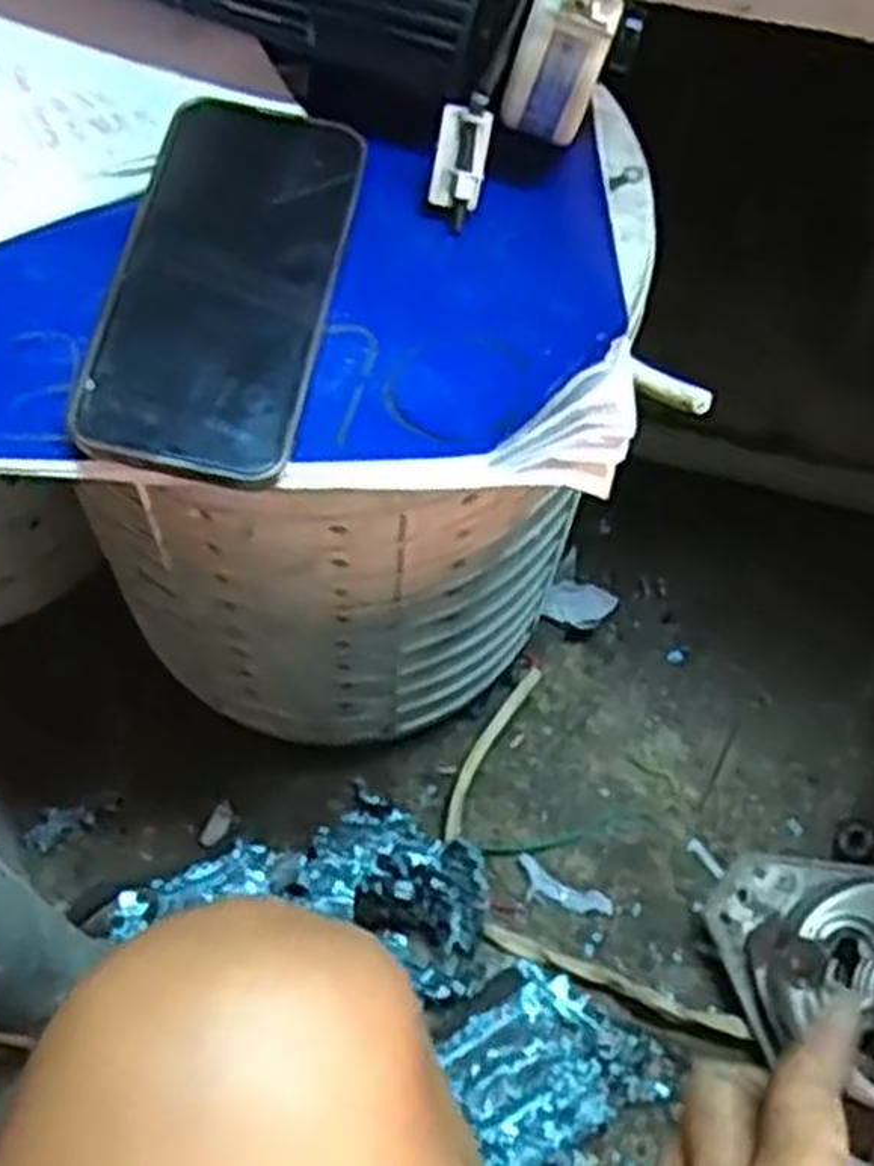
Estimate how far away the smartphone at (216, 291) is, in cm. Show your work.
Edges: (266, 110), (169, 470)
Real span across the view ≈ 13.9 cm
Span in the image = sqrt((266 - 169)^2 + (470 - 110)^2) = 373 px
Focal length ≈ 1180 px
Distance = focal length * real span / span in the image = 1180 * 13.9 / 373 = 44.0 cm
